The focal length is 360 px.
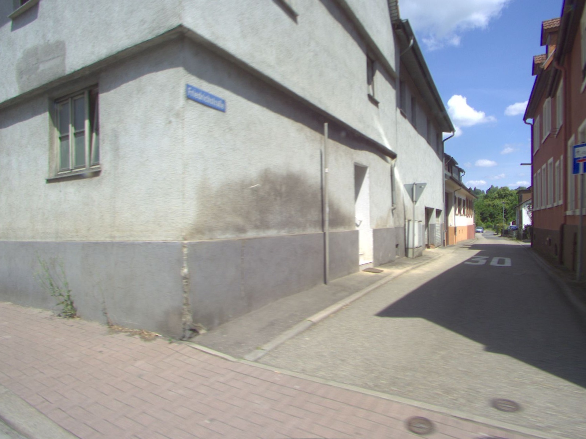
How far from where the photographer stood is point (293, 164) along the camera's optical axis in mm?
6116

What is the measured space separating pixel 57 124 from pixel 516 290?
8.50 m

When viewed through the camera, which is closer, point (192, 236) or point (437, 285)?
point (192, 236)

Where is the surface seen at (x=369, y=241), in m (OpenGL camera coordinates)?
(2.04, -0.57, -9.40)

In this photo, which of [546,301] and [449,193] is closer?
[546,301]

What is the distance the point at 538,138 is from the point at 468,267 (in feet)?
47.1

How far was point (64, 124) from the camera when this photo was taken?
5.83 m

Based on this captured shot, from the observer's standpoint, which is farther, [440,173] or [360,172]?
[440,173]

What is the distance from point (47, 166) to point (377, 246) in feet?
24.1

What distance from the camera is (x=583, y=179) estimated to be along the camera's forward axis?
8.85 meters

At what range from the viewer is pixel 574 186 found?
10492 millimetres

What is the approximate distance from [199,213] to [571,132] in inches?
476

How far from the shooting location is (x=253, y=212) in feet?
16.8

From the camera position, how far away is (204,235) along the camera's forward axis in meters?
4.33

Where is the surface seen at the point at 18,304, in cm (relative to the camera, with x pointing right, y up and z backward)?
(-451, -136, -612)

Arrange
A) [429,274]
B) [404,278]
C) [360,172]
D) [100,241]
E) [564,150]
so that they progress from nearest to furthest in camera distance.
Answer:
[100,241] < [404,278] < [429,274] < [360,172] < [564,150]

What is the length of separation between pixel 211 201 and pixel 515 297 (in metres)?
5.36

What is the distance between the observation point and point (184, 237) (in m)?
4.06

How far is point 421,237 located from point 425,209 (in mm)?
3206

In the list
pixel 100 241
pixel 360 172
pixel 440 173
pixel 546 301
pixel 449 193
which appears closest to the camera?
pixel 100 241

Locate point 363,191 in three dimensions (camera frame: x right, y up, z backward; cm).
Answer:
(188, 71, -953)

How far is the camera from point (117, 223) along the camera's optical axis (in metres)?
4.75

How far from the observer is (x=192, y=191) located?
164 inches
